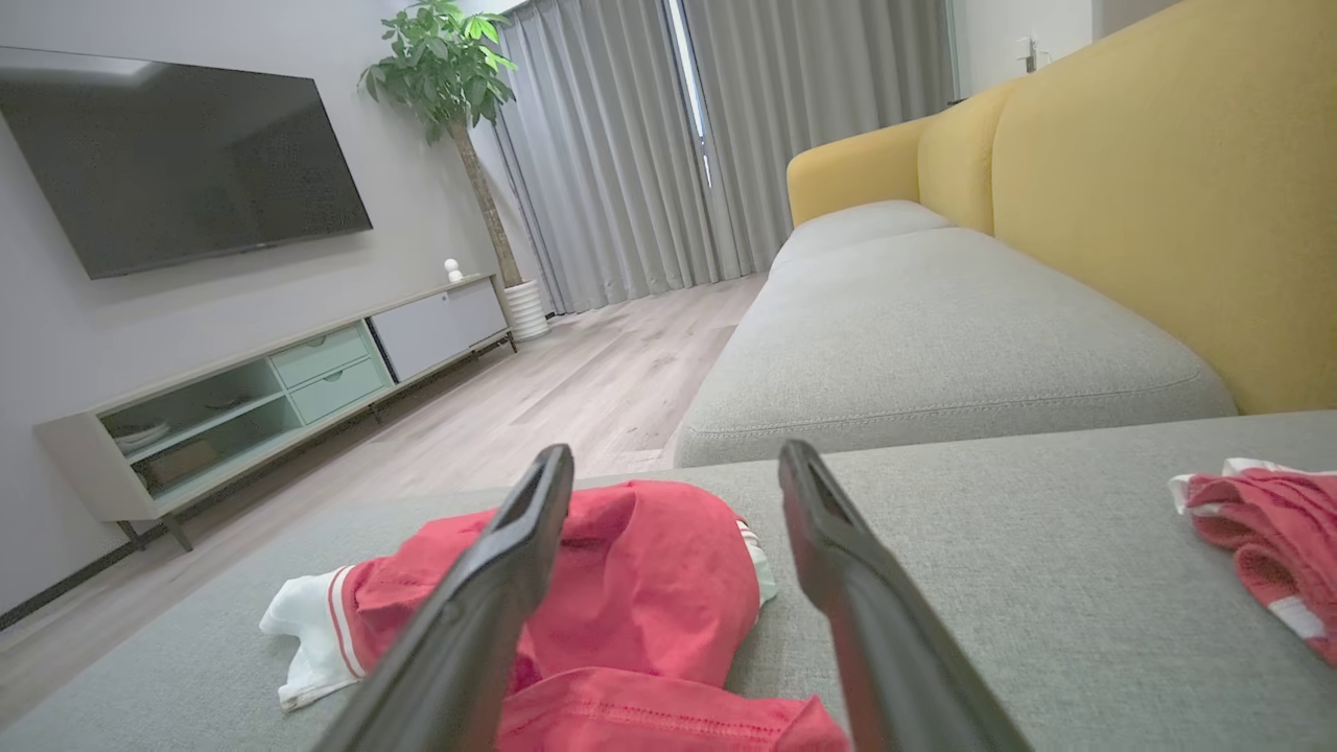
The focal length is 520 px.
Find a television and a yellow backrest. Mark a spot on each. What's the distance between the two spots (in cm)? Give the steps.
Television: at (183, 155), depth ≈ 182.6 cm
Yellow backrest: at (1167, 137), depth ≈ 54.6 cm
Offset in the image plane ≈ 245.2 cm
Depth offset = 182.6 - 54.6 = 128.0 cm
Distance = sqrt(offset in the image plane^2 + depth offset^2) = sqrt(245.2^2 + 128.0^2) = 276.6 cm
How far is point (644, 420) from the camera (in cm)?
159.9
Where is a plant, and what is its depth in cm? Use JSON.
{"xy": [439, 74], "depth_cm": 276.5}
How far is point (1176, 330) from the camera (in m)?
0.558
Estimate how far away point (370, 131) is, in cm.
269.9
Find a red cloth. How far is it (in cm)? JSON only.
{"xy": [633, 633], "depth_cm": 22.1}
